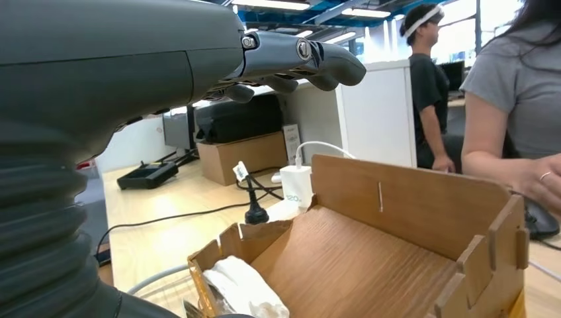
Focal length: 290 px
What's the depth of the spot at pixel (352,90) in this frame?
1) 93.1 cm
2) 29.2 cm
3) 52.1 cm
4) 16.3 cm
3) 52.1 cm
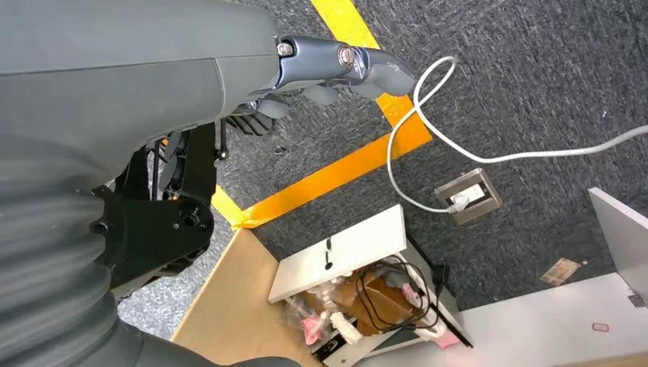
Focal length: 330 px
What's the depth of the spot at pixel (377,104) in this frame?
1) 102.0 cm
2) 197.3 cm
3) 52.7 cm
3) 52.7 cm
